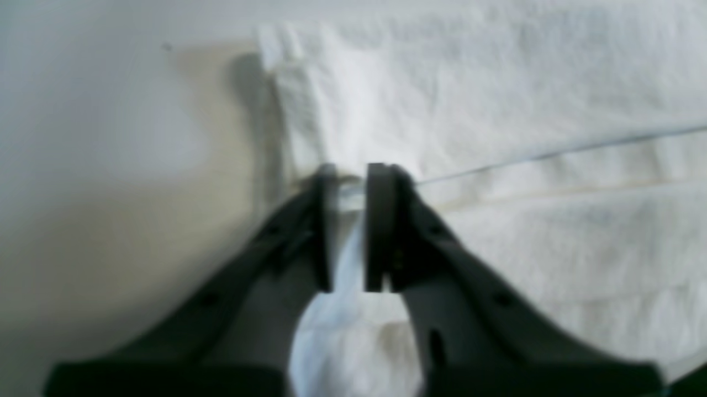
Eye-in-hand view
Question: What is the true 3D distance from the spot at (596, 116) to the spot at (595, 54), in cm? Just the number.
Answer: 3.1

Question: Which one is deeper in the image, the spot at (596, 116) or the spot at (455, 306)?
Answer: spot at (596, 116)

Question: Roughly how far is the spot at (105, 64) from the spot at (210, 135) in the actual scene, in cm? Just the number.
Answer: 6.4

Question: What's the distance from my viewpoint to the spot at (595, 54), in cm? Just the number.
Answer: 14.0

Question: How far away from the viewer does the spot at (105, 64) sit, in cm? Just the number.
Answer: 14.3

